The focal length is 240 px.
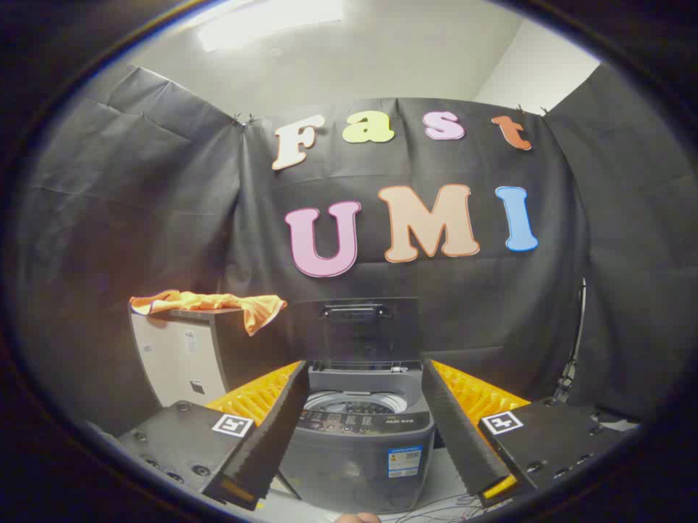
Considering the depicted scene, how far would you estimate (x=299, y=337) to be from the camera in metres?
0.632

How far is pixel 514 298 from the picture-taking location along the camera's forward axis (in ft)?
2.316

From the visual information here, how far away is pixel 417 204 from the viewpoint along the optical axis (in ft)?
2.569

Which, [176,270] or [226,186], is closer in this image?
[176,270]

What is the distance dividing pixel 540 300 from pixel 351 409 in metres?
0.793

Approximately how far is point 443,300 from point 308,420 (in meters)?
0.616

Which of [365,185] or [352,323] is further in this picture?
[365,185]

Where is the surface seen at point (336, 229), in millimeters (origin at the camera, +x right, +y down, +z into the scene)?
(-48, -137, 873)

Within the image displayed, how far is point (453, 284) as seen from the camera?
76.2 centimetres

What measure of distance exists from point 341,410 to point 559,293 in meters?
0.922

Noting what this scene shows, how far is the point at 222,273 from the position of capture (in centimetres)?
95.7

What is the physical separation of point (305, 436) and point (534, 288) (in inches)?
35.50

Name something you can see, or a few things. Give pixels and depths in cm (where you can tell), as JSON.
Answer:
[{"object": "pale cabinet", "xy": [179, 363], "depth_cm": 37.7}, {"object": "small top-loading washing machine", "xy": [358, 454]}, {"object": "orange garment", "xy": [214, 303], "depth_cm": 43.8}, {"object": "dark handle", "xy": [355, 311], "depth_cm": 60.8}]

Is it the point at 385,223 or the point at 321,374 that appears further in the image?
the point at 385,223

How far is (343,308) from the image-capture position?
616mm

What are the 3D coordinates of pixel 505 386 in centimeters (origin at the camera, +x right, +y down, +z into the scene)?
(61.2, 57.2, 66.6)

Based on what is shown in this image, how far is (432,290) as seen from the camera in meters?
0.777

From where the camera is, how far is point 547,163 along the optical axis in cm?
72.0
